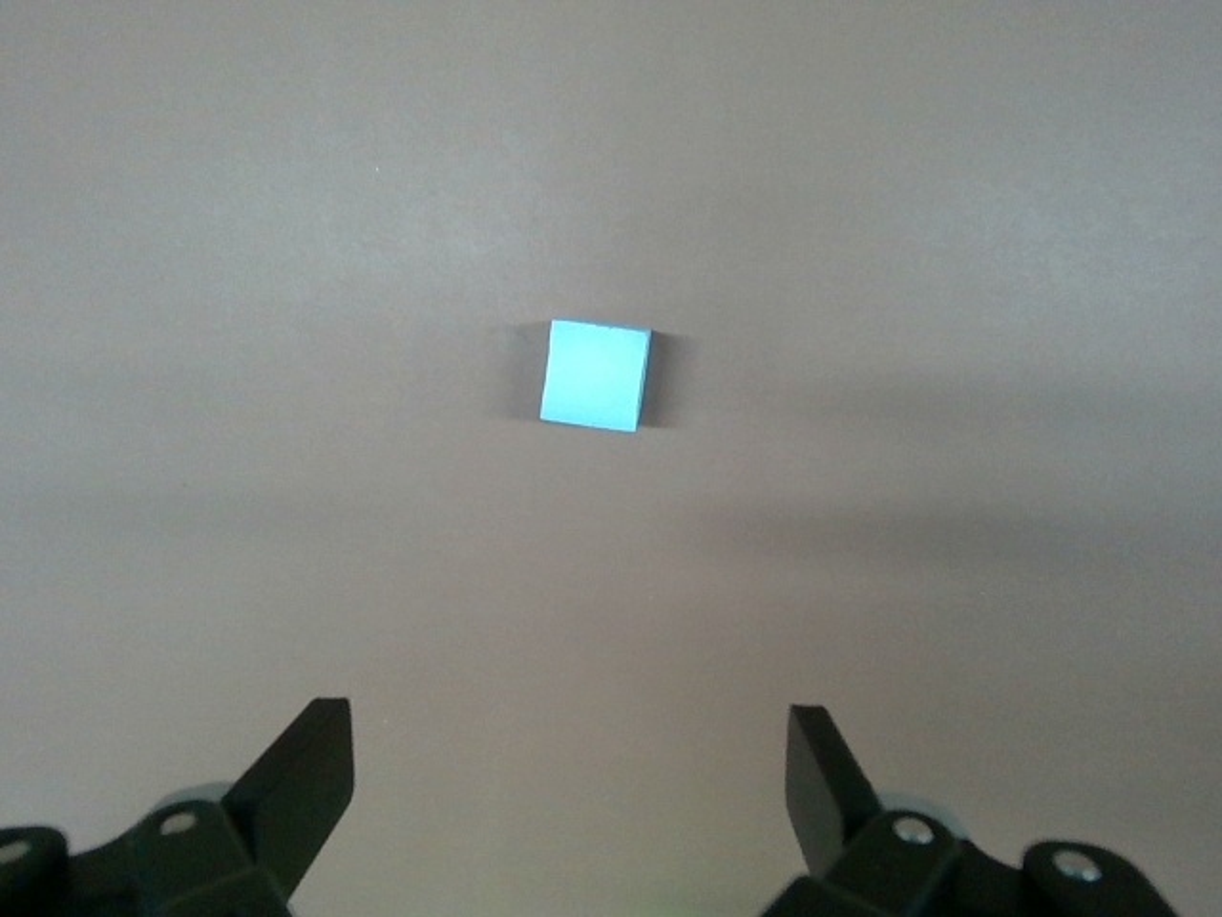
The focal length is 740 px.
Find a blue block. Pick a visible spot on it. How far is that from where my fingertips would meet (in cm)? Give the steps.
Where the fingertips would meet: at (570, 746), depth ≈ 16.4 cm
Blue block: at (596, 362), depth ≈ 44.4 cm
Ahead = object depth − fingertip depth = 44.4 − 16.4 = 28.0 cm
Right of the fingertips ≈ -0.2 cm
Down from the fingertips ≈ -12.5 cm
Total distance = √(ahead² + right² + down²) = √(28.0² + (-0.2)² + (-12.5)²) = 30.7 cm
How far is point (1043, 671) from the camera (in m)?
0.522
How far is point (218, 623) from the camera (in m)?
0.559
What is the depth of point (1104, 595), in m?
0.508
